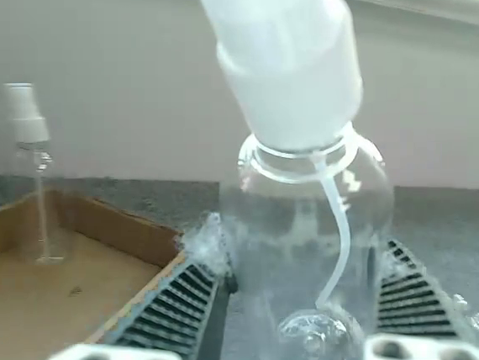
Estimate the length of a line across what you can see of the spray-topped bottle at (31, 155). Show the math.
Physical span ≈ 14.5 cm
Edge pixels: (24, 83), (43, 263)
Span in pixels = √((43 − 24)² + (263 − 83)²) = 181 px
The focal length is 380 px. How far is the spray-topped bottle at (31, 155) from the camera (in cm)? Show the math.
Distance from the camera = focal length × physical span ÷ span in pixels = 380 × 14.5 ÷ 181 = 30.4 cm
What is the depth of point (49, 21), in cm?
36.8
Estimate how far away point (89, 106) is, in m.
0.413
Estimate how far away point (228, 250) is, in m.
0.118
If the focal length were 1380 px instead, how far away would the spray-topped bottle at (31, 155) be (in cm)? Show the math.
Distance from the camera = focal length × physical span ÷ span in pixels = 1380 × 14.5 ÷ 181 = 110.6 cm
